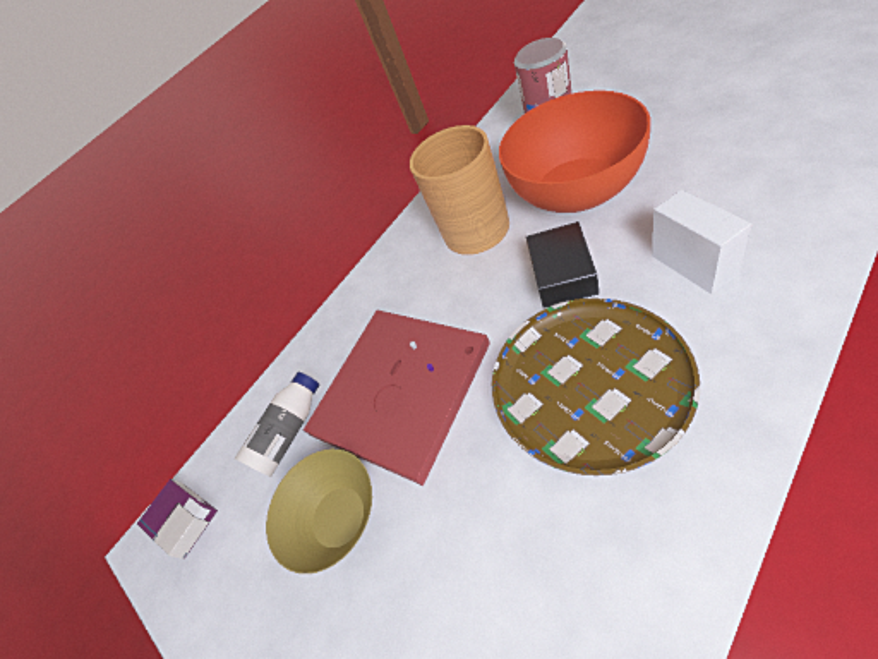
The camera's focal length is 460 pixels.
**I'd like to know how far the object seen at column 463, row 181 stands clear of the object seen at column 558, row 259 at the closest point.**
5.0 centimeters.

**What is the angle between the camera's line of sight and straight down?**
40°.

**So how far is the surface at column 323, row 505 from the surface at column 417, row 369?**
16.4 centimeters.

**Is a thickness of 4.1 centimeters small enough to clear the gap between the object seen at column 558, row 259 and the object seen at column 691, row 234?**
Yes.

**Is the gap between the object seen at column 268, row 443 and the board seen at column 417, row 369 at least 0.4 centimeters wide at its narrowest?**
Yes.

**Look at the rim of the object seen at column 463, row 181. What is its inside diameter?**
8.5 centimeters.

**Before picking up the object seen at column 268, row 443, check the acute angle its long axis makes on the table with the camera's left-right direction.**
64°.

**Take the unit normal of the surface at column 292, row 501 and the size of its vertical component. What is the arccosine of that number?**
54°.

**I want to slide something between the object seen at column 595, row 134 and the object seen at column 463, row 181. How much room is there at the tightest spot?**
0.8 centimeters.

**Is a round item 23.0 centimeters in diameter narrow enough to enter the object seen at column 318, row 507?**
No.

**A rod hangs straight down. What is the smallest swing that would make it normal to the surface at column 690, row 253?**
90°.

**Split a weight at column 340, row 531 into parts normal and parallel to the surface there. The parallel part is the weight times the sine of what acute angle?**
1°.

